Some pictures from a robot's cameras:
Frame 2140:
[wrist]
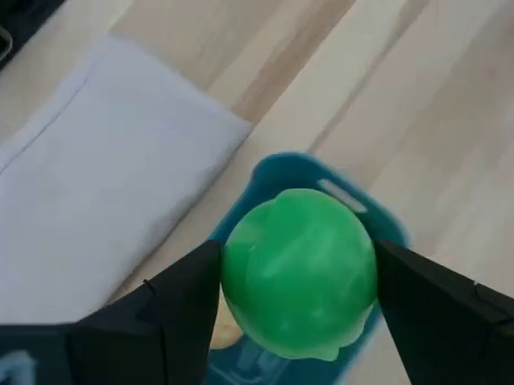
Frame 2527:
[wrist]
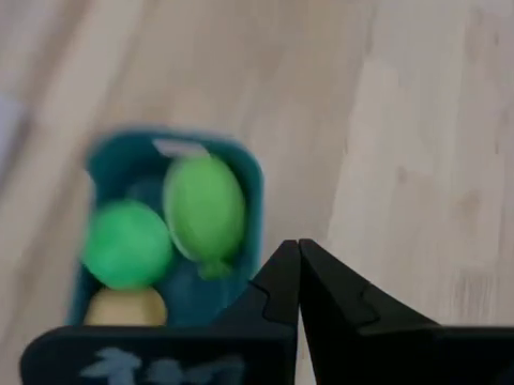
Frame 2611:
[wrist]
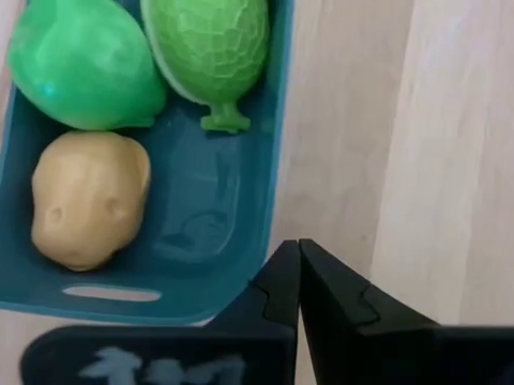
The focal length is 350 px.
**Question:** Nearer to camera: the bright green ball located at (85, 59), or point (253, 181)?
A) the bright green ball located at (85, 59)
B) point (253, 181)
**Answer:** A) the bright green ball located at (85, 59)

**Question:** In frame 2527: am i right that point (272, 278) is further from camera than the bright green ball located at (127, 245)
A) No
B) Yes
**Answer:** A) No

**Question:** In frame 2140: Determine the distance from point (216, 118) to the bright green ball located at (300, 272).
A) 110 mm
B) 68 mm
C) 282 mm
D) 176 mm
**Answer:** D) 176 mm

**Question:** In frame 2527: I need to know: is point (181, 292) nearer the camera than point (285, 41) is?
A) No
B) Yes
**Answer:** B) Yes

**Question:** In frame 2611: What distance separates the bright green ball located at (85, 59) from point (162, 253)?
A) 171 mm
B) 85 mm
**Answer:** B) 85 mm

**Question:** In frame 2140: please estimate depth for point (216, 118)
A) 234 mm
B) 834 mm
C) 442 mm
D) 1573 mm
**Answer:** A) 234 mm

